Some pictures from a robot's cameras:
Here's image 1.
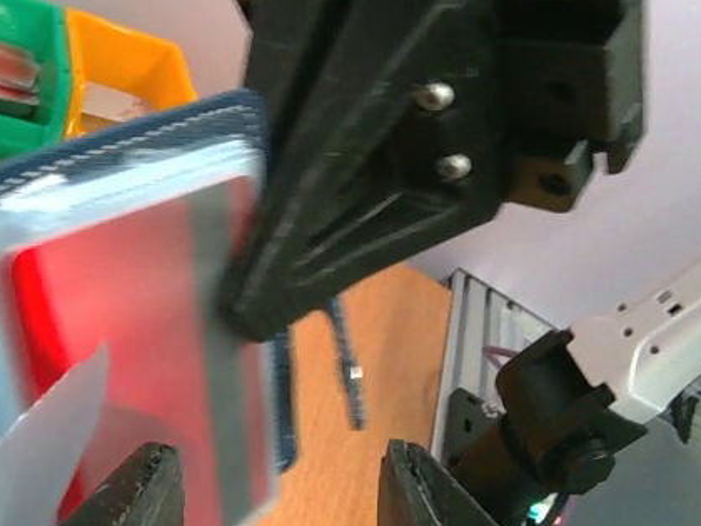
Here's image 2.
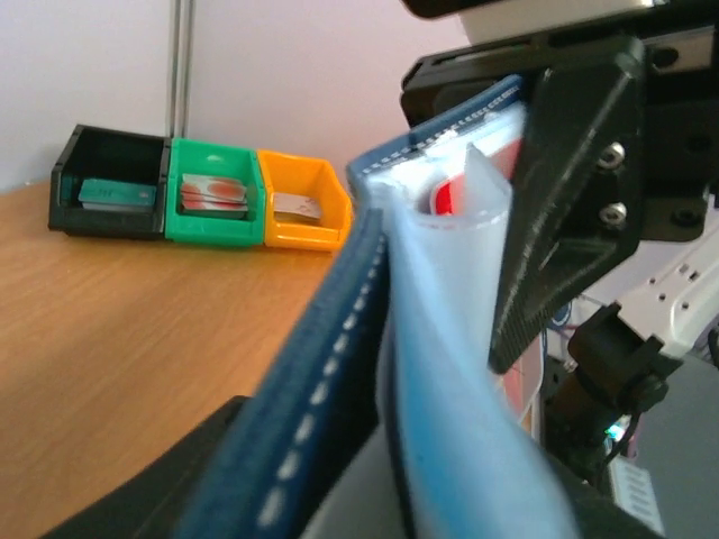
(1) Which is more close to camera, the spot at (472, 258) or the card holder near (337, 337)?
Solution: the card holder near (337, 337)
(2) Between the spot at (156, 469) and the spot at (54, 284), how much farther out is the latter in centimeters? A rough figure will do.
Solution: 40 centimeters
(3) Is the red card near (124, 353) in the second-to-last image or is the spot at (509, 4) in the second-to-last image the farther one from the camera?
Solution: the spot at (509, 4) in the second-to-last image
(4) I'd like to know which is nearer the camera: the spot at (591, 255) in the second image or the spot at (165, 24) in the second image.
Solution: the spot at (591, 255) in the second image
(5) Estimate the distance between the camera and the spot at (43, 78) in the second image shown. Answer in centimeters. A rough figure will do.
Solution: 57 centimeters
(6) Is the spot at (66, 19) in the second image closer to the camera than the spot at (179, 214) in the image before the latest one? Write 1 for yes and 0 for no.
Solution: 0
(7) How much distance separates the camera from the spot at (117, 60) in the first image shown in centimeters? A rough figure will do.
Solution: 63 centimeters
